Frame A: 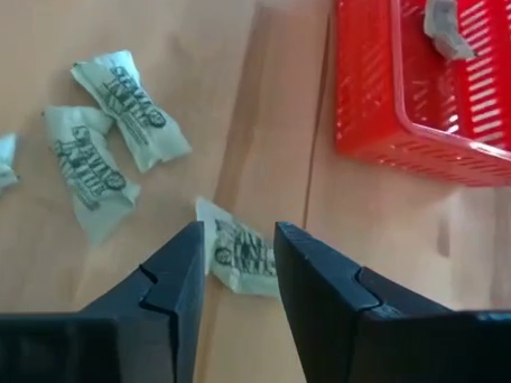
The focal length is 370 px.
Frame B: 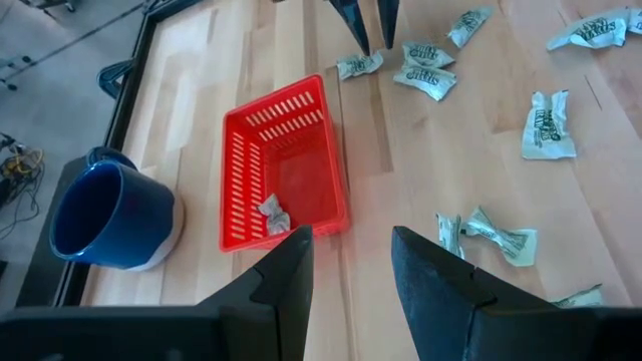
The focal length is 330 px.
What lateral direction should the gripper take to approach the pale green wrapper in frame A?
left
